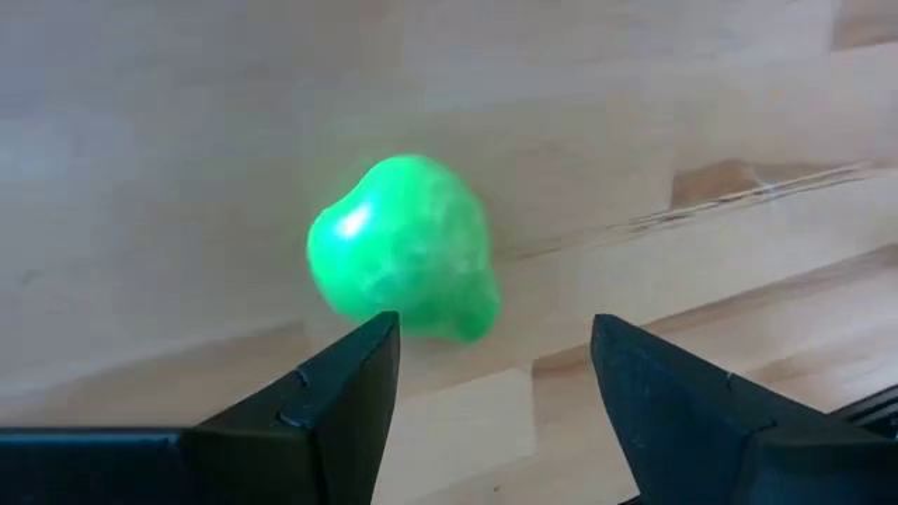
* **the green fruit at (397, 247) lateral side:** left
